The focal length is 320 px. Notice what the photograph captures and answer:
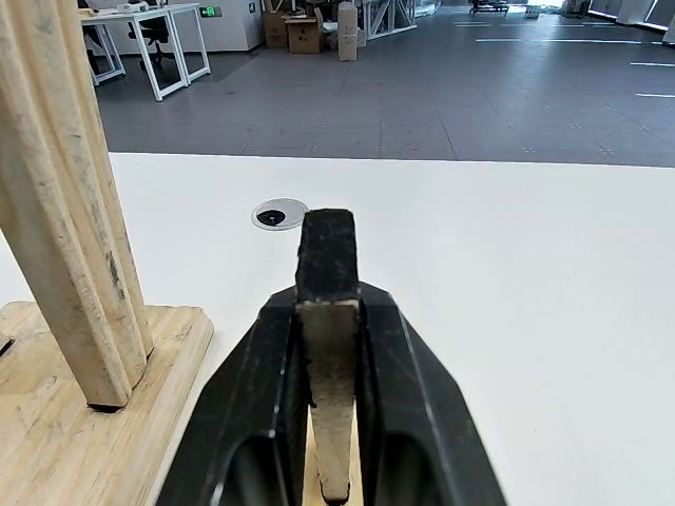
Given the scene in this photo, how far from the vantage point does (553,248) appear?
249 millimetres

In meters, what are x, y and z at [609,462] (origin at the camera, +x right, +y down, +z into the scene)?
(0.128, 0.087, 0.147)

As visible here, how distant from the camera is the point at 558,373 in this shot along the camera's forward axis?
17.8 cm

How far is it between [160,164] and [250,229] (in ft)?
0.554

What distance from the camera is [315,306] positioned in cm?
6.6

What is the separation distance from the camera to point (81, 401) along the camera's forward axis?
14.6cm

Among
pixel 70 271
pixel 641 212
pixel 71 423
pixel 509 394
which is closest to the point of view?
pixel 70 271

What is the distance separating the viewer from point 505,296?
217 millimetres

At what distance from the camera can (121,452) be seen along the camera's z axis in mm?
132

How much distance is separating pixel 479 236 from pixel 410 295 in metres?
0.090

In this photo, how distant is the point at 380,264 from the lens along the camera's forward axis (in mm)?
241

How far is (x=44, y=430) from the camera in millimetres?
137

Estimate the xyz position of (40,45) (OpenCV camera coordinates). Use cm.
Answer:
(-7.4, -5.7, 7.8)

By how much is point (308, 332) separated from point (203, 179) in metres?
0.315

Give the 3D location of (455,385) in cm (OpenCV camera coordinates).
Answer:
(2.3, 2.1, 6.1)

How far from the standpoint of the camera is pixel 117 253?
0.443ft

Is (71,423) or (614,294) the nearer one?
(71,423)

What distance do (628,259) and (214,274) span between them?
30.8 cm

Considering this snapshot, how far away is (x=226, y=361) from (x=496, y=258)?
0.759ft

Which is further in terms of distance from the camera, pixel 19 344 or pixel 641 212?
pixel 641 212

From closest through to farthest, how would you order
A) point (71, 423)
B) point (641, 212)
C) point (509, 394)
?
point (71, 423), point (509, 394), point (641, 212)

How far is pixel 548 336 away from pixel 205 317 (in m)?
0.208

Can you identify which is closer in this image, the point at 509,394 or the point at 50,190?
the point at 50,190
